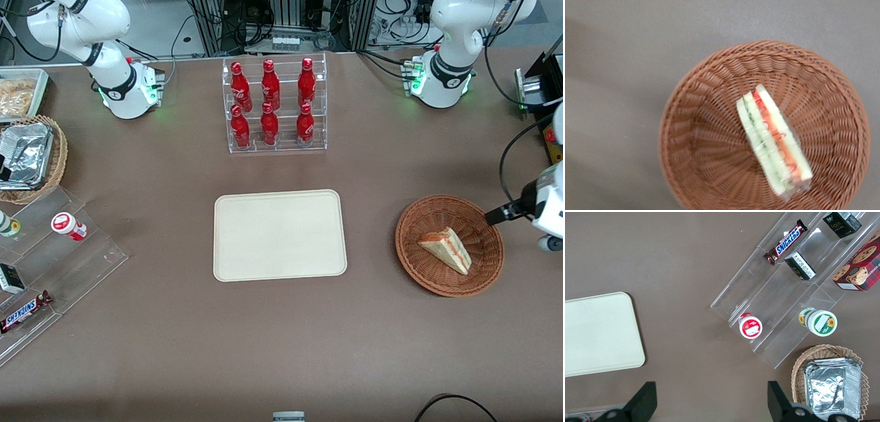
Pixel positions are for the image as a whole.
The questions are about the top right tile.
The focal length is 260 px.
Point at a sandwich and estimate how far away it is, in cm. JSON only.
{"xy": [773, 140], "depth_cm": 31.5}
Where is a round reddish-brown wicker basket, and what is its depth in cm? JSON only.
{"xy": [698, 173], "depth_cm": 41.5}
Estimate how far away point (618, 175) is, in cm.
43.7
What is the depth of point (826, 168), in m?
0.404
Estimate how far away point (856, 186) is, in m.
0.363
